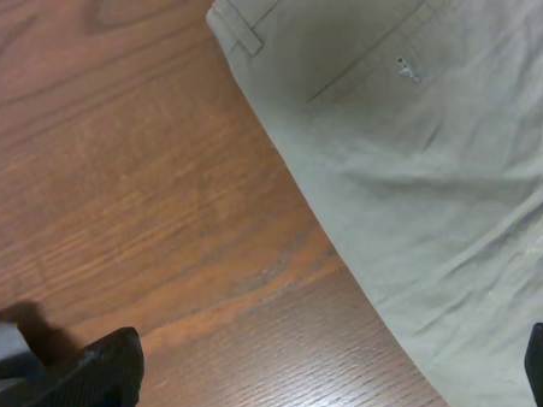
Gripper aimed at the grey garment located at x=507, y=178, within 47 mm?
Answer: No.
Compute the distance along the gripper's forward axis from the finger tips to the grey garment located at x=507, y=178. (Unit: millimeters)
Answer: 167 mm.
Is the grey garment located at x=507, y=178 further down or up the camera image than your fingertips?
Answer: Up.
